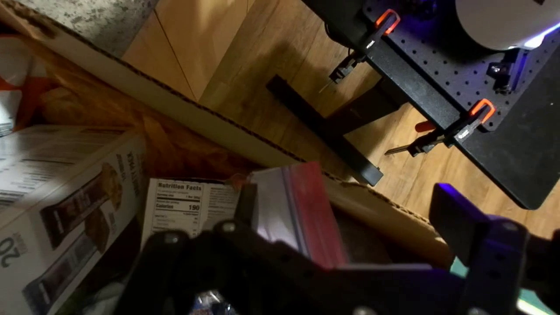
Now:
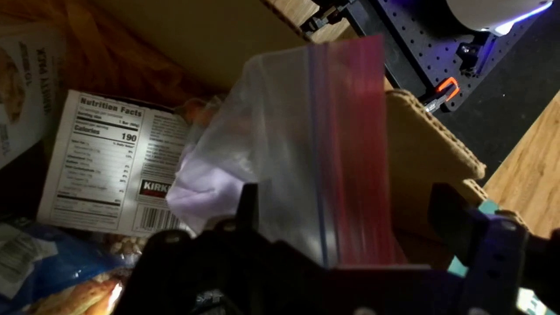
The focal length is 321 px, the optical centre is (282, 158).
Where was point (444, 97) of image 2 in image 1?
[477, 121]
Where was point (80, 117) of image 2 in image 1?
[159, 197]
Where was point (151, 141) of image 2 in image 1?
[210, 208]
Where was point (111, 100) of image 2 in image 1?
[179, 181]
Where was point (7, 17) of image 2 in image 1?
[107, 134]
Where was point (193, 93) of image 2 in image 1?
[237, 166]
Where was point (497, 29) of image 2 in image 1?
[526, 44]
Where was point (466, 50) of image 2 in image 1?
[497, 69]
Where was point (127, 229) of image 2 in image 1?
hidden
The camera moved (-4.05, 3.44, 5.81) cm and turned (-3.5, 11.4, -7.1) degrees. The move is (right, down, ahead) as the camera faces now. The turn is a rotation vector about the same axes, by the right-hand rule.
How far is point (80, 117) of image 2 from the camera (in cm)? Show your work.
Same point in image 1: (159, 197)
Lens distortion: small
Without the rotation = (159, 197) rotated by (3.5, -11.4, 7.1) degrees = (76, 159)
Shift in y = 159 − 117 = 42 px
Pixels from centre = 159 − 158 = 1 px
Depth = (focal length × move down − pixels from centre × move ahead) / shift = (321 × 3.44 − 1 × 5.81) / 42 = (1104.24 − 5.81) / 42 = 1098.43 / 42 = 26.2 cm
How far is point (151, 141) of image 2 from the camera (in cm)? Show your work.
Same point in image 1: (210, 208)
Lens distortion: small
Without the rotation = (210, 208) rotated by (3.5, -11.4, 7.1) degrees = (135, 177)
Shift in y = 177 − 141 = 36 px
Pixels from centre = 177 − 158 = 19 px
Depth = (focal length × move down − pixels from centre × move ahead) / shift = (321 × 3.44 − 19 × 5.81) / 36 = (1104.24 − 110.39) / 36 = 993.85 / 36 = 27.6 cm
